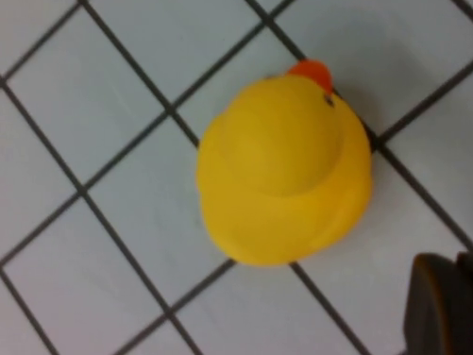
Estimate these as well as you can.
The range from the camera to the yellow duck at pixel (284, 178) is 130mm.
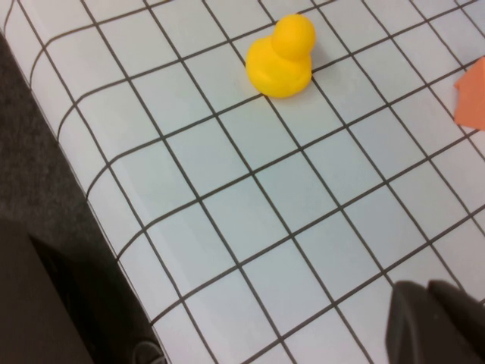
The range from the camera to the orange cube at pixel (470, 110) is 313mm.
